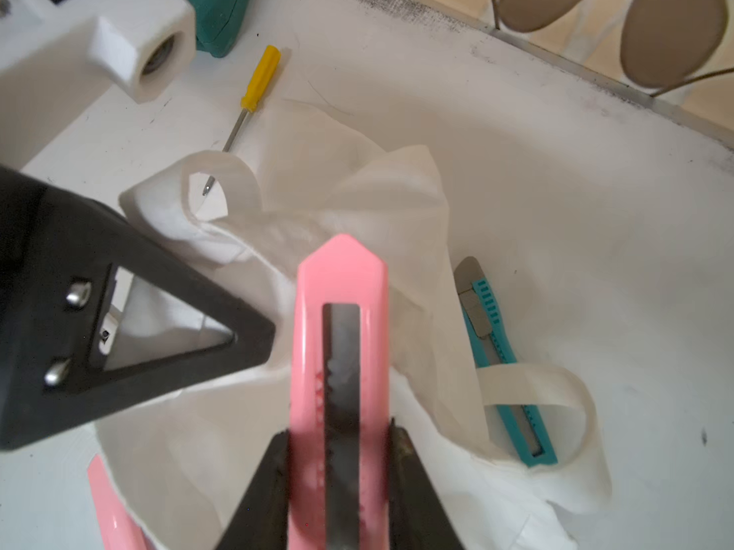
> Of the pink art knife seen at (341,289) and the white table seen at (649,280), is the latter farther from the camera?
yes
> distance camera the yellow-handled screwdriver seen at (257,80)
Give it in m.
0.336 m
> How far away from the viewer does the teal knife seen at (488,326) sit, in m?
0.285 m
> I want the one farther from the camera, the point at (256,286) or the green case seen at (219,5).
the green case seen at (219,5)
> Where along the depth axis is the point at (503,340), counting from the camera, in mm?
284 mm
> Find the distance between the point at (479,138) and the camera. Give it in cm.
32.8 cm
